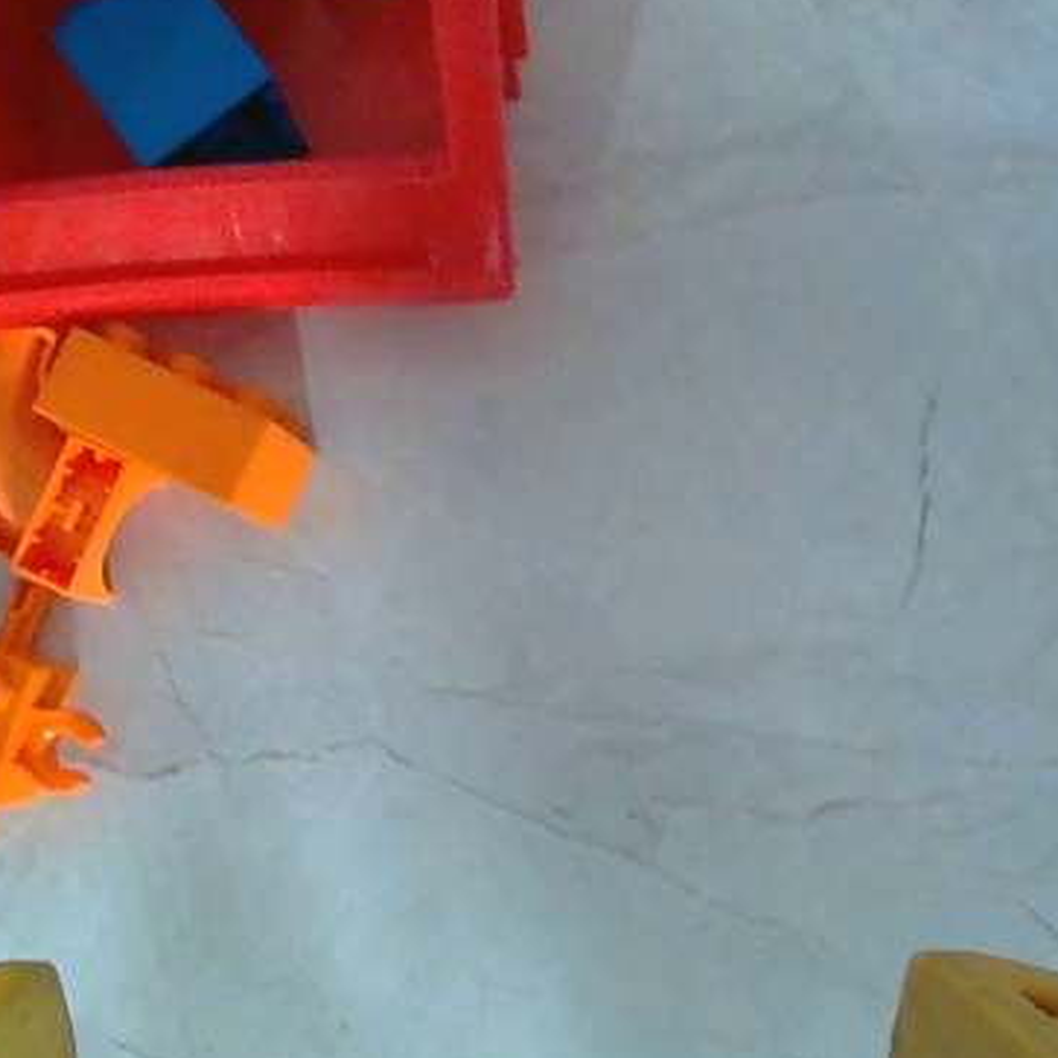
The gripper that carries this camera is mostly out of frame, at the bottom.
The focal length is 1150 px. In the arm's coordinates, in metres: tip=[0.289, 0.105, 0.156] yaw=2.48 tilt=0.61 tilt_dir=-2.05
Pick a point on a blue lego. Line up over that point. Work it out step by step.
Blue lego: pixel (173, 74)
Going straight down, the gripper lands at: (565, 857)
Error right in the image ≈ -0.072 m
Error up in the image ≈ 0.157 m
Image right, in the arm's axes = (cos(yaw), sin(yaw)) = (cos(2.48), sin(2.48)) = (-0.789, 0.614)
Image up, in the arm's axes = (-sin(yaw), cos(yaw)) = (-0.614, -0.789)
Move = error right · image right + error up · image up = -0.072 · (-0.789, 0.614) + 0.157 · (-0.614, -0.789) = (-0.040, -0.168) m
New position = tip + move = (0.289, 0.105) + (-0.040, -0.168) = (0.249, -0.063) m
Length of the move = √((-0.040)² + (-0.168)²) = 0.173 m
Lined up to begin with (within 0.02 m)? 0.173 ≥ 0.02, so no
